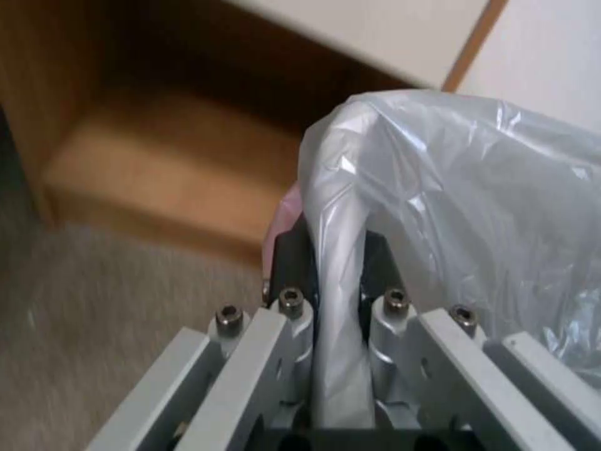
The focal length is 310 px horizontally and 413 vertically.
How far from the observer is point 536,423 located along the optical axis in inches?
2.28

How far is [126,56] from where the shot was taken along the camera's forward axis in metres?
0.509

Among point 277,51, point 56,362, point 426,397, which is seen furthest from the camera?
point 277,51

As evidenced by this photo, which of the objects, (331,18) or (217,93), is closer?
(331,18)

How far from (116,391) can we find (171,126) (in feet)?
0.920

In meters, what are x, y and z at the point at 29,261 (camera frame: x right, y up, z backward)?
(-0.329, -0.034, -0.367)

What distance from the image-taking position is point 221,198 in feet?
1.387

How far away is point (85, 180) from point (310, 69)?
39.9cm

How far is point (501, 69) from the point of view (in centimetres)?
58.6

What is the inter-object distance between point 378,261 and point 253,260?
330 mm

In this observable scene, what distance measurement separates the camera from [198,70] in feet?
1.823

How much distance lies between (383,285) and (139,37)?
1.989 feet

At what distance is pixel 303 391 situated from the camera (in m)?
0.097

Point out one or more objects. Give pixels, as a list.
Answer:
- garbage bag (438, 188)

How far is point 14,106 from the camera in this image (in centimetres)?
29.3

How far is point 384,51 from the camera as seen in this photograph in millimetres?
247

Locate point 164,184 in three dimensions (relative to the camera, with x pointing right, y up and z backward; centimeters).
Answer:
(-18.0, 4.0, -40.4)

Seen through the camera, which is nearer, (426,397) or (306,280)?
(426,397)
